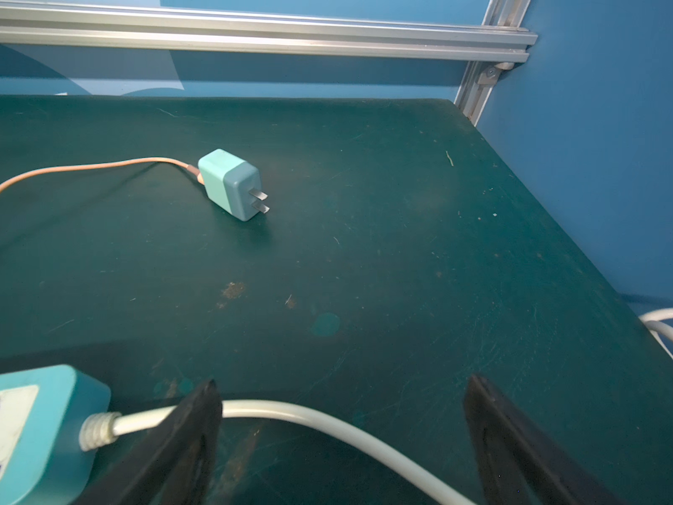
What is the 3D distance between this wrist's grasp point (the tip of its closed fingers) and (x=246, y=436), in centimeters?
8.5

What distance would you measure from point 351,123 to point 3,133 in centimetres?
37.8

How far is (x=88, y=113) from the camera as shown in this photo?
12.84 inches

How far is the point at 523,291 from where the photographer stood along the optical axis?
0.747ft

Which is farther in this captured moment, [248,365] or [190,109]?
[190,109]

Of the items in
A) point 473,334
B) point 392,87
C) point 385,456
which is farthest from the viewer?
point 392,87

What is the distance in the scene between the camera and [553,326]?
211mm

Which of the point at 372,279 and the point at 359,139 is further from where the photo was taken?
the point at 359,139

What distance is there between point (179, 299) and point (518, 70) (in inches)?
18.09

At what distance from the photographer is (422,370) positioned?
0.183 meters

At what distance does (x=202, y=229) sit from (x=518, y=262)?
0.889ft

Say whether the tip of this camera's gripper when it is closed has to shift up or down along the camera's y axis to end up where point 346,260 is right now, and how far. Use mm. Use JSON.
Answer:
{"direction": "up", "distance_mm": 40}

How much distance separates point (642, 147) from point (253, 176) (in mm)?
324

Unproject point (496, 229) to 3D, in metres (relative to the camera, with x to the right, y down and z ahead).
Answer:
(0.153, -0.022, 0.269)

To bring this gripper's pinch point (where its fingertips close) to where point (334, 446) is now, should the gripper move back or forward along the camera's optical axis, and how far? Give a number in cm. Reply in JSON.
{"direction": "forward", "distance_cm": 5.7}

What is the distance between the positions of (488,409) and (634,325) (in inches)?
8.81

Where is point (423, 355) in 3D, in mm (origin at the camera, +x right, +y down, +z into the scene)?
(57, 62, 189)

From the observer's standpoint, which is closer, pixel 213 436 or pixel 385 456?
pixel 213 436

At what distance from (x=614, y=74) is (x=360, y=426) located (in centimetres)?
34.8

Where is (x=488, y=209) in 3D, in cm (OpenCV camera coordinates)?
(15.4, -4.2, 28.6)

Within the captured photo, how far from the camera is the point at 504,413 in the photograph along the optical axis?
0.258 ft

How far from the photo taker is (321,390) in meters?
0.171

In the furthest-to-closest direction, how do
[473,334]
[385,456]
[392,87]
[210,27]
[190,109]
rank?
[392,87] > [190,109] > [210,27] > [473,334] > [385,456]

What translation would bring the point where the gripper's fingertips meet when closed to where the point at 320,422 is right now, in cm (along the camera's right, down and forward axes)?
(-0.9, 3.7, 5.5)

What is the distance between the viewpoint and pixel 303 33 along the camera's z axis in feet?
1.066

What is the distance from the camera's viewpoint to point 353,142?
34.1cm

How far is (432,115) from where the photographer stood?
39.8 cm
